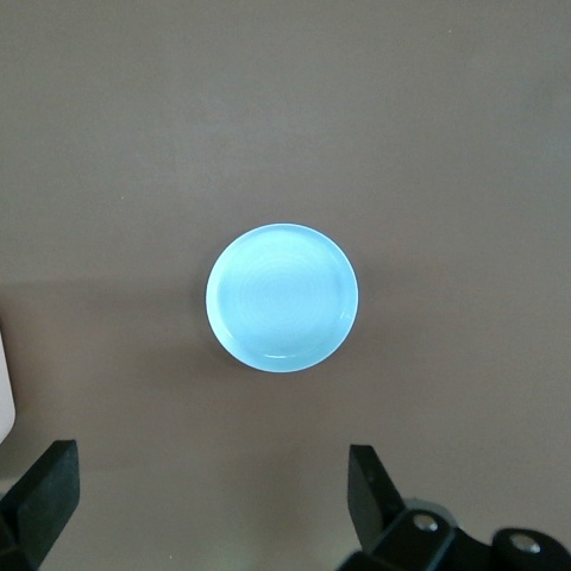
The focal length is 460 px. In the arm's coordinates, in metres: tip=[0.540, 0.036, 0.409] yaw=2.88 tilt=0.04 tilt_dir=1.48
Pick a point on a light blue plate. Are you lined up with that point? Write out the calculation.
Light blue plate: at (283, 290)
Going straight down, the gripper lands at: (233, 285)
Gap right in the picture ≈ 0.061 m
Gap up in the picture ≈ -0.007 m
Picture right, in the arm's axes = (cos(yaw), sin(yaw)) = (cos(2.88), sin(2.88)) = (-0.966, 0.259)
Picture up, in the arm's axes = (-sin(yaw), cos(yaw)) = (-0.259, -0.966)
Move = gap right × picture right + gap up × picture up = 0.061 × (-0.966, 0.259) + (-0.007) × (-0.259, -0.966) = (-0.057, 0.023) m
Target = tip + move = (0.540, 0.036) + (-0.057, 0.023) = (0.483, 0.059) m
Distance to move = √((-0.057)² + 0.023²) = 0.061 m
Lined up (within 0.02 m)? 0.061 ≥ 0.02, so no
